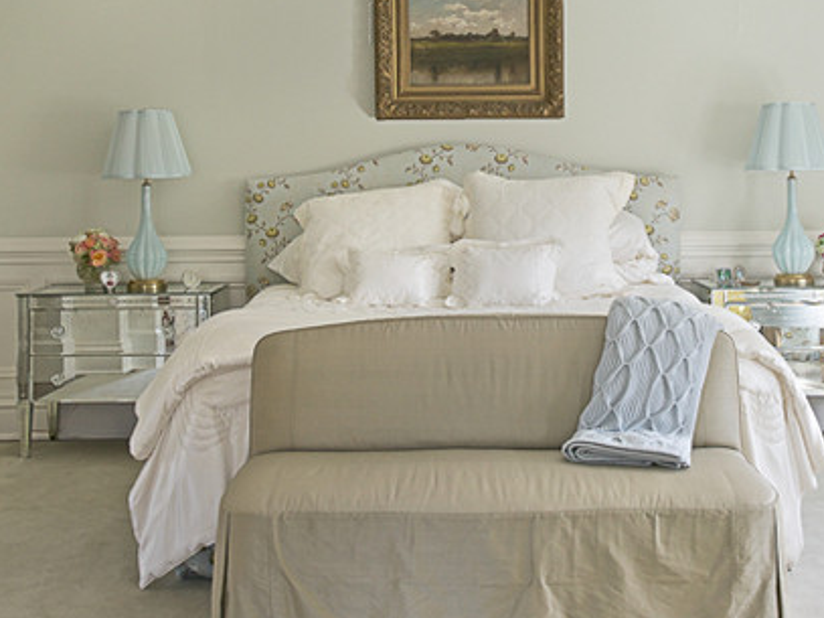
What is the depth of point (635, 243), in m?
5.516
